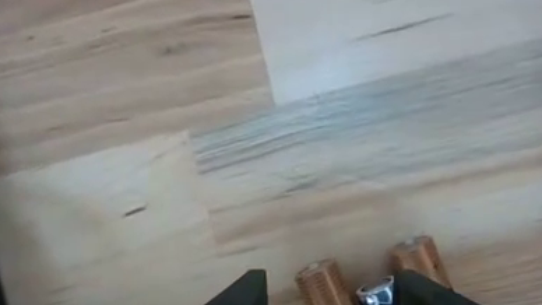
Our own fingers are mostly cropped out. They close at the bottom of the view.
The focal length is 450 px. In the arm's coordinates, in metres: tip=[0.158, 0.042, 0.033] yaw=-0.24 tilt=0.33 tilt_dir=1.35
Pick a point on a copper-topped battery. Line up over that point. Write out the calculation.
Copper-topped battery: at (414, 253)
Spot straight below the gripper: (322, 277)
Offset right in the picture ~ 0.026 m
Offset up in the picture ~ 0.007 m
Picture right, in the arm's axes = (cos(yaw), sin(yaw)) = (cos(-0.24), sin(-0.24)) = (0.971, -0.238)
Picture up, in the arm's axes = (-sin(yaw), cos(yaw)) = (0.238, 0.971)
Move = offset right * picture right + offset up * picture up = 0.026 * (0.971, -0.238) + 0.007 * (0.238, 0.971) = (0.027, 0.001) m
Target = tip + move = (0.158, 0.042) + (0.027, 0.001) = (0.185, 0.043) m
Distance to move = sqrt(0.027**2 + 0.001**2) = 0.027 m
Lined up to begin with (within 0.02 m)? 0.027 >= 0.02, so no
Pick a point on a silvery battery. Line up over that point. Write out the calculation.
Silvery battery: at (373, 294)
Spot straight below the gripper: (322, 277)
Offset right in the picture ~ 0.015 m
Offset up in the picture ~ -0.005 m
Picture right, in the arm's axes = (cos(yaw), sin(yaw)) = (cos(-0.24), sin(-0.24)) = (0.971, -0.238)
Picture up, in the arm's axes = (-sin(yaw), cos(yaw)) = (0.238, 0.971)
Move = offset right * picture right + offset up * picture up = 0.015 * (0.971, -0.238) + (-0.005) * (0.238, 0.971) = (0.013, -0.008) m
Target = tip + move = (0.158, 0.042) + (0.013, -0.008) = (0.171, 0.034) m
Distance to move = sqrt(0.013**2 + (-0.008)**2) = 0.015 m
Lined up to begin with (within 0.02 m)? 0.015 < 0.02, so yes
